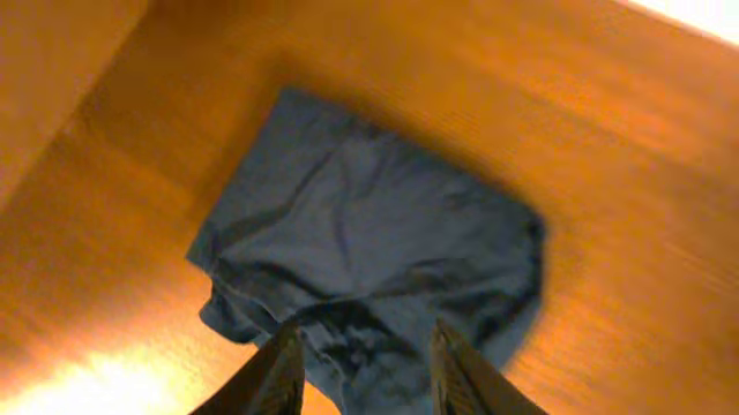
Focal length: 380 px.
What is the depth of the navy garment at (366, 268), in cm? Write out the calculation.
Real size ≈ 28.2 cm
Endpoints: (225, 186), (513, 353)
Apparent size = sqrt((513 - 225)^2 + (353 - 186)^2) = 333 px
Distance from the camera = focal length * real size / apparent size = 380 * 28.2 / 333 = 32.2 cm
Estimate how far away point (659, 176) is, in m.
0.368
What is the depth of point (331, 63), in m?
0.414
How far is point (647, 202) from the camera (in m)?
0.364
